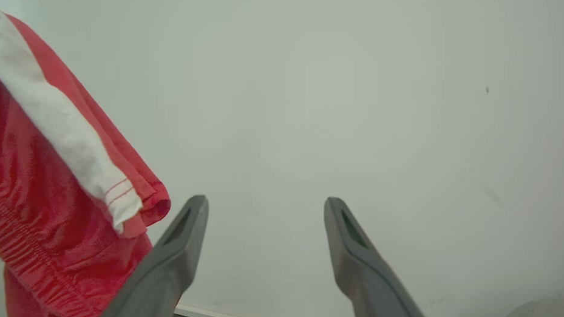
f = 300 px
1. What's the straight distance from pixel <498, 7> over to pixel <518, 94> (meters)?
0.13 m
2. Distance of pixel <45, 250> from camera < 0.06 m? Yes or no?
no
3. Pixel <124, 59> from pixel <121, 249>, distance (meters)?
0.62 m
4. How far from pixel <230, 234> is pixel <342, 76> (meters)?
0.41 m
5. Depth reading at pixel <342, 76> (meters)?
0.52 m
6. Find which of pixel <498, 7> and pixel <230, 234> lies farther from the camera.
pixel <230, 234>
